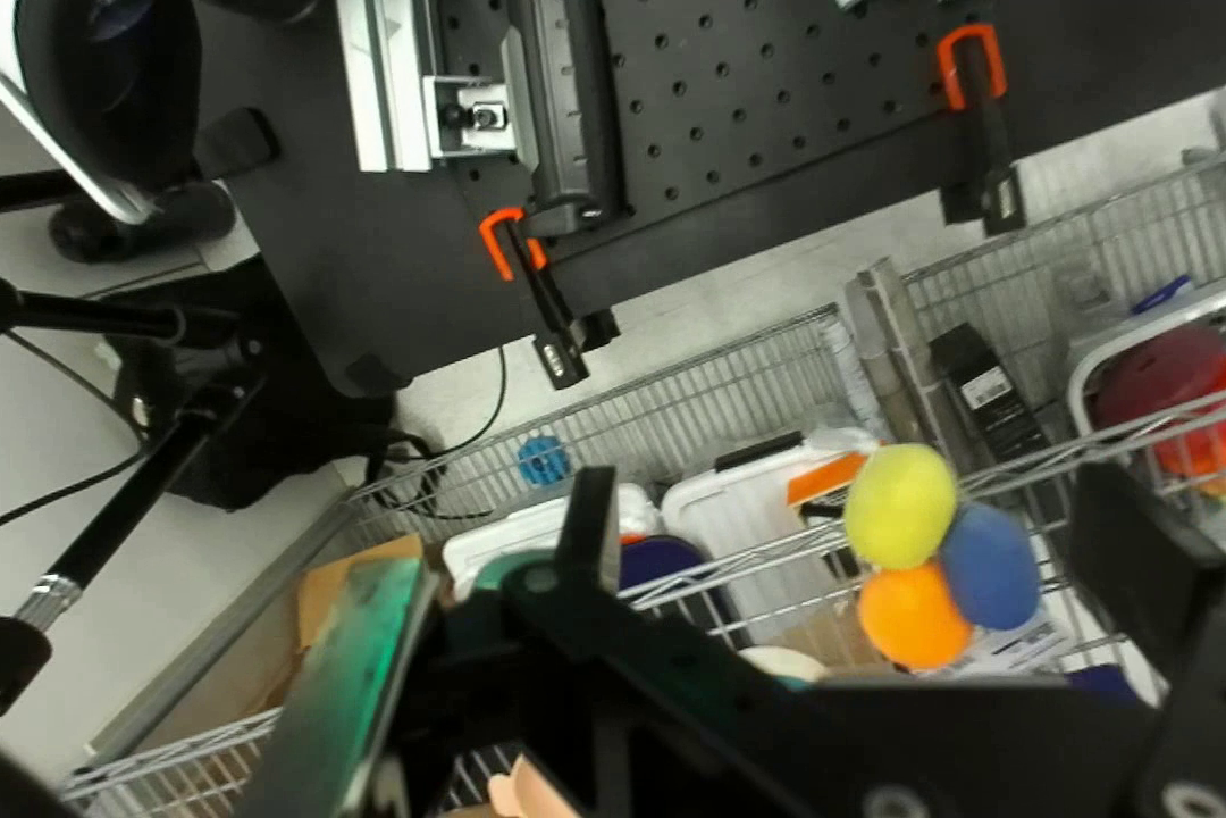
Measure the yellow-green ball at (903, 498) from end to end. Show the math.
True size ≈ 8.3 cm
Opposite edges: (875, 563), (927, 446)
Apparent size = √((927 − 875)² + (563 − 446)²) = 128 px
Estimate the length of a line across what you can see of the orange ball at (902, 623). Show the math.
True size ≈ 6.3 cm
Opposite edges: (870, 641), (951, 597)
Apparent size = √((951 − 870)² + (641 − 597)²) = 92 px
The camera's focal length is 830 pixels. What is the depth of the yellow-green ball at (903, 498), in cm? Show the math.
Depth = focal length × true size / apparent size = 830 × 8.3 / 128 = 53.8 cm
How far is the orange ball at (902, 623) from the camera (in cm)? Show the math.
Depth = focal length × true size / apparent size = 830 × 6.3 / 92 = 56.8 cm
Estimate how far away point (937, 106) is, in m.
0.45
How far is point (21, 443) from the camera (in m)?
0.91
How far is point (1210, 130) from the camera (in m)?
1.11
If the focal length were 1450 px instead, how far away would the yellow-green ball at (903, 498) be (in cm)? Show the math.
Depth = focal length × true size / apparent size = 1450 × 8.3 / 128 = 94.0 cm
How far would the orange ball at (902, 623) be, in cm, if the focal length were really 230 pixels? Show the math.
Depth = focal length × true size / apparent size = 230 × 6.3 / 92 = 15.8 cm
